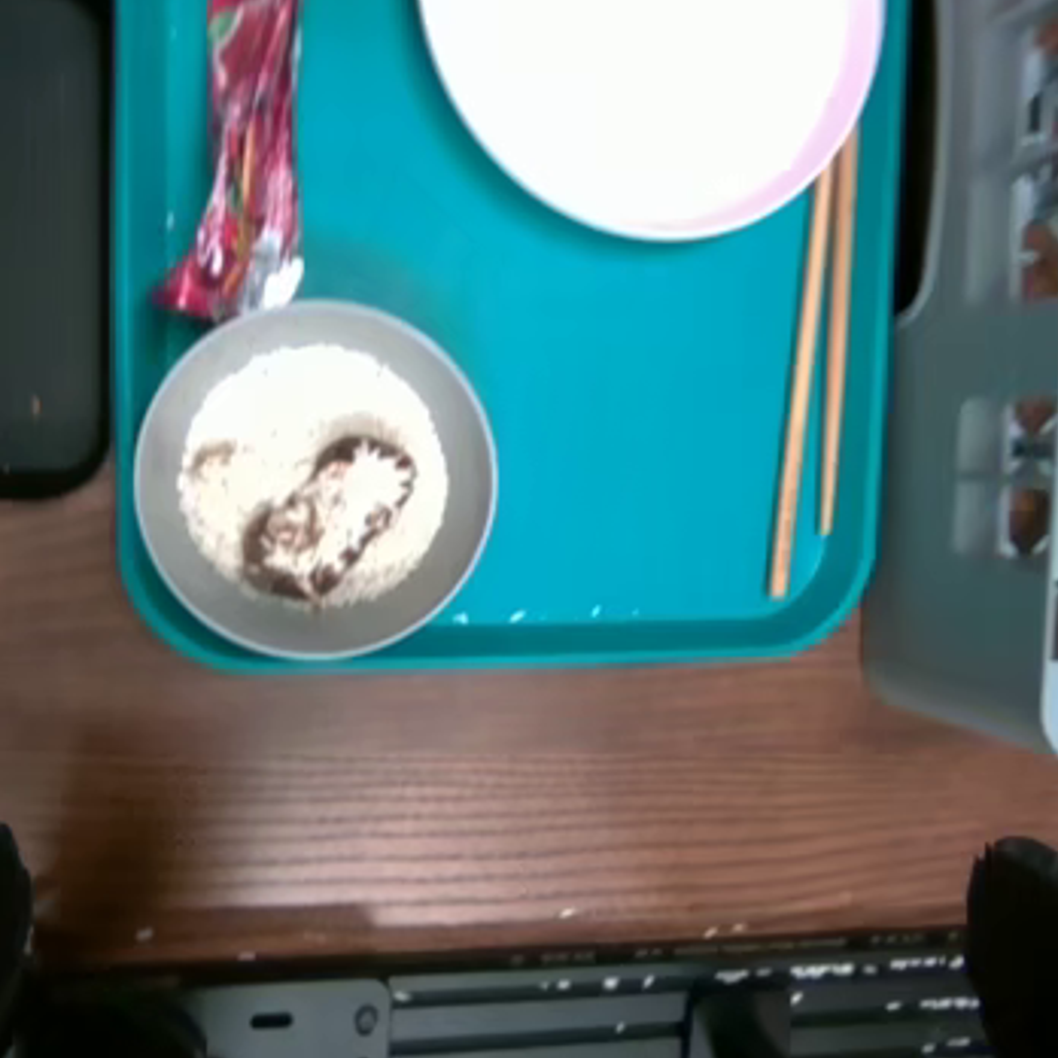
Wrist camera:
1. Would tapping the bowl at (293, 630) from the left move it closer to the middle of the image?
Yes
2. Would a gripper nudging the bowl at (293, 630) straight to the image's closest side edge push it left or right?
Left
